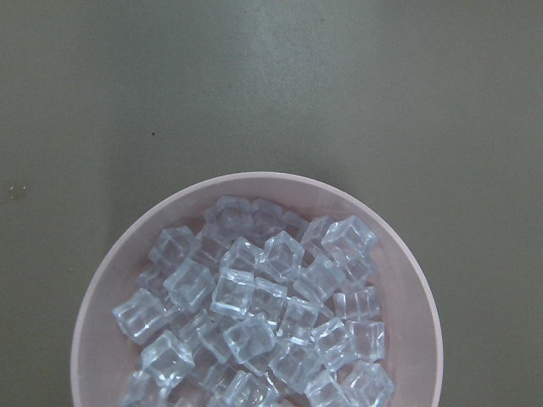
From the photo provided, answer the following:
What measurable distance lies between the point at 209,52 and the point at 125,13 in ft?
0.251

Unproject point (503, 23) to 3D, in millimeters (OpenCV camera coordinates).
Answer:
(209, -162, 353)

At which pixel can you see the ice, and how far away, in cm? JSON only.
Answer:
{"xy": [255, 315], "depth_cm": 24.3}

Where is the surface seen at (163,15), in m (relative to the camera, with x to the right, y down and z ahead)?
(-0.091, -0.156, 0.328)

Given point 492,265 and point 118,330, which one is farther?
point 492,265

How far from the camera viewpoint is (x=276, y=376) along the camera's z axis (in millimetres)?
241

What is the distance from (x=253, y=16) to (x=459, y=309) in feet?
0.984

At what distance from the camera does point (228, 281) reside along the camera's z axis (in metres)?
0.244

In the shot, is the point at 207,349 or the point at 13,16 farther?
the point at 13,16

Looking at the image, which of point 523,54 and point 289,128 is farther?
point 523,54

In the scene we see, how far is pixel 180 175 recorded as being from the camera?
1.033 ft

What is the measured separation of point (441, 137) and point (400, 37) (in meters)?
0.095

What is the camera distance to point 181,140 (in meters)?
0.318

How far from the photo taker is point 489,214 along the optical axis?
333 mm

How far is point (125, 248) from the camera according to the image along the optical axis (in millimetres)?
215

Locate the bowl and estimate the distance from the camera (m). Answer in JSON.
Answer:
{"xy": [255, 180], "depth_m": 0.228}

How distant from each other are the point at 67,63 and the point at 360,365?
31.8 cm

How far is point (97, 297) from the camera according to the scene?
21.2cm

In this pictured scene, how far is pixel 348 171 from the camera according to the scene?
12.85 inches
